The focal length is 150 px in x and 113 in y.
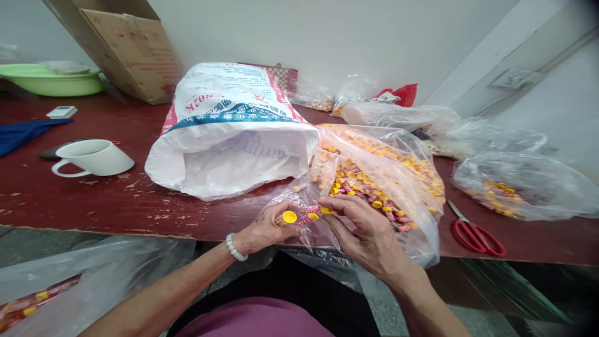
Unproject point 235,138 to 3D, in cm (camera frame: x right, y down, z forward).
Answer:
(-22.1, -15.3, 56.8)

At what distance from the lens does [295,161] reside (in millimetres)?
540

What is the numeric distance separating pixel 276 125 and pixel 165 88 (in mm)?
859

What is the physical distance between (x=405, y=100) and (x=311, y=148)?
2.821 feet

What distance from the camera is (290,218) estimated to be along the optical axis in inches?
8.80

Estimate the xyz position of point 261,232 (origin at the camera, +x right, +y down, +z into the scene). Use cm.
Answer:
(-4.8, 12.9, 22.4)

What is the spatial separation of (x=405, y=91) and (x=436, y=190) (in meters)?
0.79

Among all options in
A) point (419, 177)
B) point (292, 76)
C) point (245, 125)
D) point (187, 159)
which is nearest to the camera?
point (245, 125)

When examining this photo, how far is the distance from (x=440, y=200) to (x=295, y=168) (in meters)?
0.43

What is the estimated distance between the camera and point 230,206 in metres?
0.37

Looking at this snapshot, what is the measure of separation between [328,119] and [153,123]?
95.4 centimetres

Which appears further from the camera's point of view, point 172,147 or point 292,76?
point 292,76

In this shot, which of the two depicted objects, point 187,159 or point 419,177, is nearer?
point 187,159

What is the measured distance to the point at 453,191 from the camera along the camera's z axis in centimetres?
54.9

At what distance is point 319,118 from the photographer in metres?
1.04

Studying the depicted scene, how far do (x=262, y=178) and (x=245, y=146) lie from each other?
8.96 inches

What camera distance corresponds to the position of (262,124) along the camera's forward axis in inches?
13.94

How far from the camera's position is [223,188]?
39.0 centimetres

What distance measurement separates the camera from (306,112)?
1.05 m

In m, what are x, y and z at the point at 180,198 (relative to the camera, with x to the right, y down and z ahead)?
(-0.286, 0.102, 0.372)

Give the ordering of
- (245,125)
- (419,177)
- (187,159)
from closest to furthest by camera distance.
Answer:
(245,125) → (187,159) → (419,177)

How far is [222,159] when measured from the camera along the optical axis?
50.5 centimetres
